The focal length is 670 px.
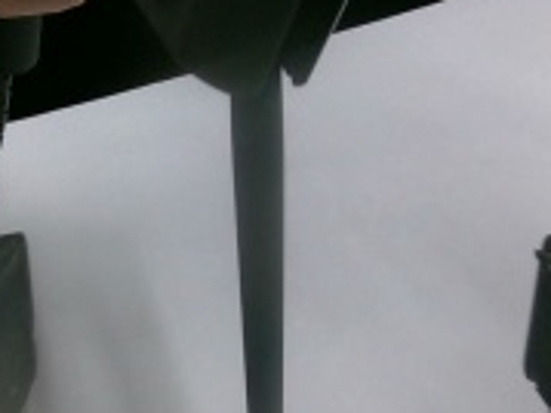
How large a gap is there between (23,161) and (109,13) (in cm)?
44.9

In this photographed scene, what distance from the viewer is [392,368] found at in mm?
254

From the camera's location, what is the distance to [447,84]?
0.447 m

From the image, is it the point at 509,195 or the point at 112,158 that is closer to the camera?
the point at 509,195

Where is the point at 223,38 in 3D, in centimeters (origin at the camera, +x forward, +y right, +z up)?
(9.3, -0.7, 2.3)

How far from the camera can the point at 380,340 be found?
26.8 cm

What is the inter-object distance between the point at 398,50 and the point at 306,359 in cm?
30.9

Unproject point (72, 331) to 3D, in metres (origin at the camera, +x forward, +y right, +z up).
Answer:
(0.299, -0.094, -0.058)

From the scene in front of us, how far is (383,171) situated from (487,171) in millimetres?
53

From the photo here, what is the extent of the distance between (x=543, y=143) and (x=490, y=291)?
12.3 centimetres

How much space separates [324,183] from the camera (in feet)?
1.221

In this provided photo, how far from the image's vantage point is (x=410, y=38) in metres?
0.521

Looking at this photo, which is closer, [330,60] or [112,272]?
[112,272]

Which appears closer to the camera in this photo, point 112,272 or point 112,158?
point 112,272

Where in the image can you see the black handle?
[260, 325]

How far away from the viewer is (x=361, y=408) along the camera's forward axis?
0.790 ft

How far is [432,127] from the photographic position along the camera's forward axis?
402mm

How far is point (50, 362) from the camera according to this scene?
283mm
